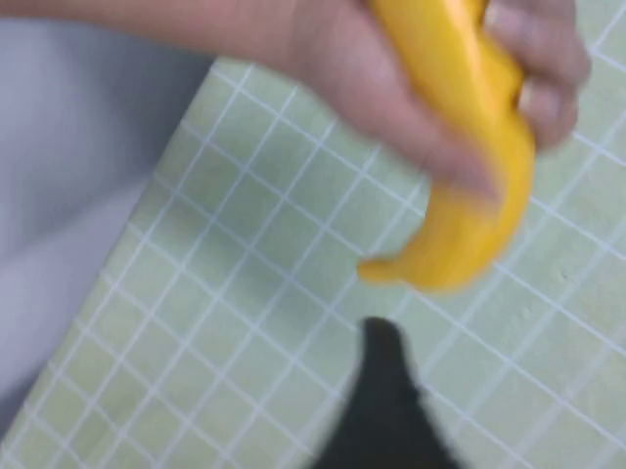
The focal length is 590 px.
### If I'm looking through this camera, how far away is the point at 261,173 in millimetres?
462

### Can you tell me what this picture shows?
A hand holds a yellow, banana-like object above a pale green tiled surface, with a blurry dark object at the bottom edge.

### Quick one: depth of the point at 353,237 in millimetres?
435

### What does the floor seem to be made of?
Small tiles

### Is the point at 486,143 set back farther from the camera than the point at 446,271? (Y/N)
N

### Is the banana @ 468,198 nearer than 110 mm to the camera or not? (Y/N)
N

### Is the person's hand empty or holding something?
Holding something

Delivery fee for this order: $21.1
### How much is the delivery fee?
$21.1

